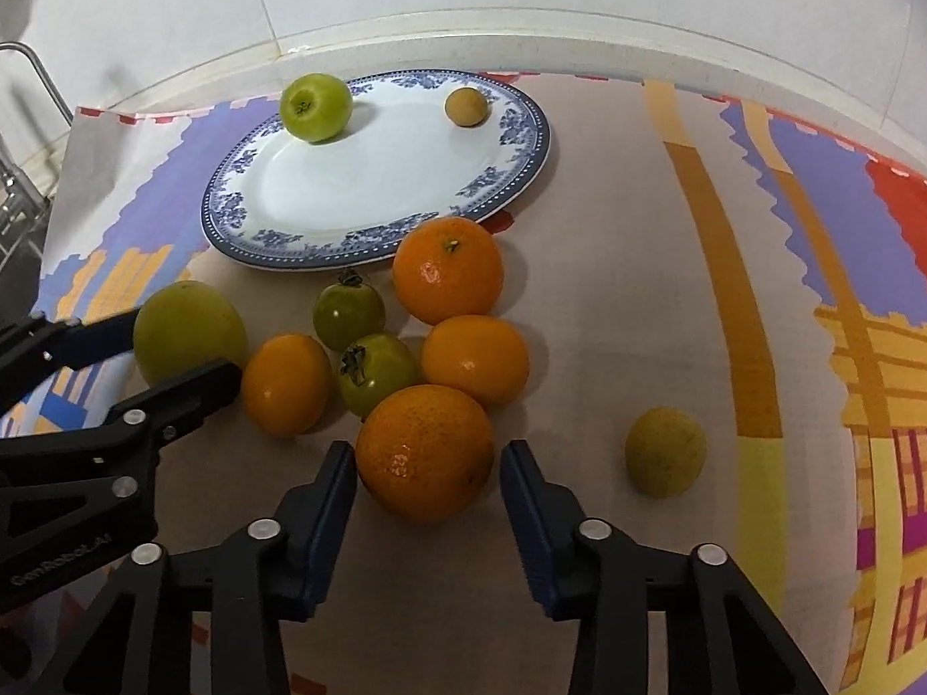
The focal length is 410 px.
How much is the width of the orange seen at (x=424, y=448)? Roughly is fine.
0.04 m
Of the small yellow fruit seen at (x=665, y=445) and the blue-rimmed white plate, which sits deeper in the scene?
The blue-rimmed white plate
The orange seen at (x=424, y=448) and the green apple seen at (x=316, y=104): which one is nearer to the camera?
The orange
